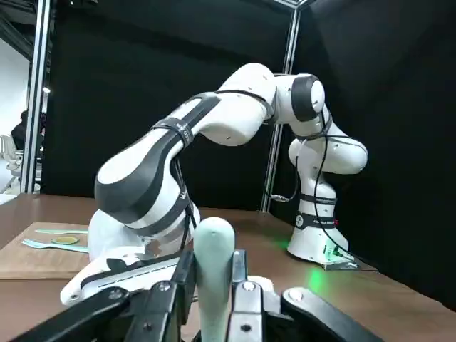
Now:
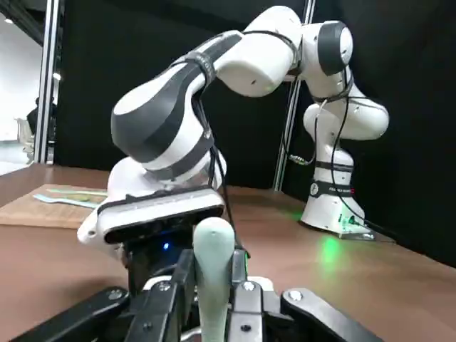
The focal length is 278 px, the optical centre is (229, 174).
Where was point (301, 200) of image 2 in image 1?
[289, 224]
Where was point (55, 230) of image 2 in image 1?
[46, 282]
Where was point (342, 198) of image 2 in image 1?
[325, 230]
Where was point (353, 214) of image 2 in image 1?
[336, 246]
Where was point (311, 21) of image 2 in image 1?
[294, 50]
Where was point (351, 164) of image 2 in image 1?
[333, 197]
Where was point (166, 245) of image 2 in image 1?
hidden
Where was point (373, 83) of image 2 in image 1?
[353, 114]
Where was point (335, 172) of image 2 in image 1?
[318, 205]
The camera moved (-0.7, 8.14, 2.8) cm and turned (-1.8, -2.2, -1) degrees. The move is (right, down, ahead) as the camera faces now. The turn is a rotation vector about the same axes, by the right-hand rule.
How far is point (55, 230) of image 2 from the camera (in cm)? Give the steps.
Same point in image 1: (46, 282)
Lens distortion: small
Corrected for the turn = (46, 282) rotated by (1.8, 2.2, 1) degrees = (61, 267)
Parallax in y = 267 − 230 = 37 px
Pixels from centre = 267 − 174 = 93 px
Depth = (focal length × move down − pixels from centre × move ahead) / parallax = (278 × 8.14 − 93 × 2.8) / 37 = (2262.92 − 260.4) / 37 = 2002.52 / 37 = 54.1 cm
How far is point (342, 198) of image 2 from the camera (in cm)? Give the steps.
Same point in image 1: (325, 230)
Lens distortion: small
Corrected for the turn = (325, 230) rotated by (1.8, 2.2, 1) degrees = (336, 223)
Parallax in y = 223 − 198 = 25 px
Pixels from centre = 223 − 174 = 49 px
Depth = (focal length × move down − pixels from centre × move ahead) / parallax = (278 × 8.14 − 49 × 2.8) / 25 = (2262.92 − 137.2) / 25 = 2125.72 / 25 = 85.0 cm
